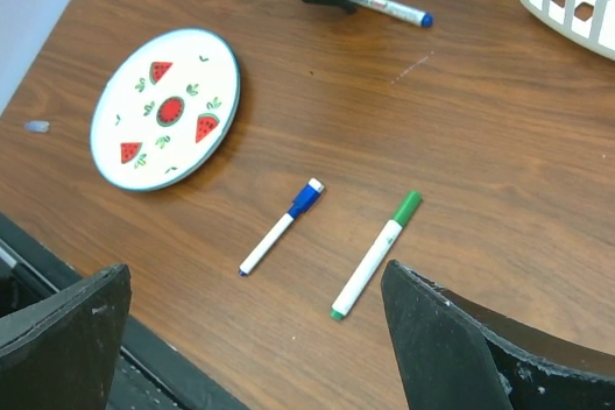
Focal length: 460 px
Should a hand pushing the green cap near column 410, row 202 toward the gripper rest on its left side, camera's view?
Answer:
No
Suppose someone nudged the blue cap near column 312, row 190 farther from the gripper. In the camera's view, would it shift right or left?
Answer:
Right
With 12 o'clock as straight ahead, which is closer to the direction of the green cap near column 410, row 202 for a viewer in front of the camera looking back at it: 3 o'clock or 9 o'clock?
Answer:
9 o'clock
